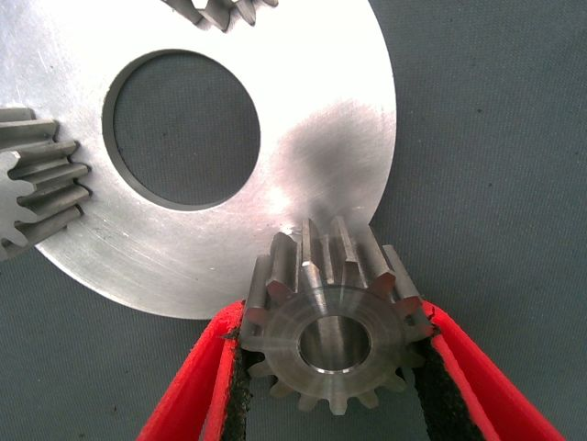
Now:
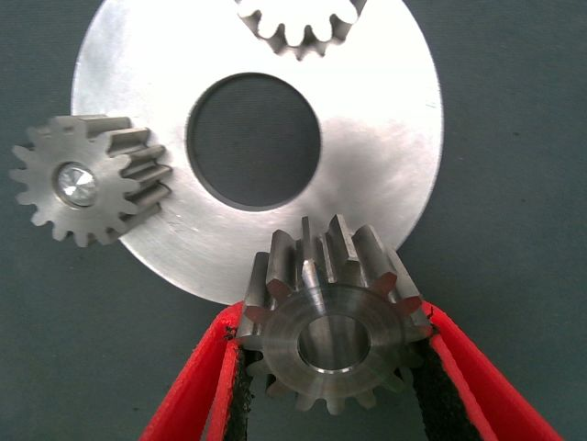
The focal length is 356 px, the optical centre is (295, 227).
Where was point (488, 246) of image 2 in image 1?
[455, 237]
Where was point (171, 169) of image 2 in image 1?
[88, 167]
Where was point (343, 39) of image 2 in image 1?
[274, 4]
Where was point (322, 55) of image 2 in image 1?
[252, 24]
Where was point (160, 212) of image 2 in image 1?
[83, 218]
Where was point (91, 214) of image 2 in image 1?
out of view
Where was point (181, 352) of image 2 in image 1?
[127, 370]
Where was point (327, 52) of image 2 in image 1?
[258, 19]
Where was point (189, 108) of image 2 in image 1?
[103, 95]
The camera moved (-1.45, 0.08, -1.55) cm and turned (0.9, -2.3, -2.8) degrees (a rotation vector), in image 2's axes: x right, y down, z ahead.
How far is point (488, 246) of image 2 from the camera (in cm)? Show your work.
Same point in image 1: (455, 237)
Lens distortion: small
Without the rotation = (455, 237) rotated by (-0.9, 2.3, 2.8) degrees = (472, 251)
Disparity in x = 472 - 488 = -16 px
Pixels from centre = 472 - 295 = 177 px
Depth = (focal length · move right - pixels from centre · move ahead) / disparity = (356 · (-1.45) - 177 · (-1.55)) / (-16) = (-516.2 - (-274.35)) / (-16) = -241.85 / (-16) = 15.1 cm
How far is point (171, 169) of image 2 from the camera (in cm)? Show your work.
Same point in image 1: (88, 167)
Lens distortion: small
Without the rotation = (88, 167) rotated by (-0.9, 2.3, 2.8) degrees = (110, 165)
Disparity in x = 110 - 171 = -61 px
Pixels from centre = 110 - 295 = -185 px
Depth = (focal length · move right - pixels from centre · move ahead) / disparity = (356 · (-1.45) - (-185) · (-1.55)) / (-61) = (-516.2 - 286.75) / (-61) = -802.95 / (-61) = 13.2 cm
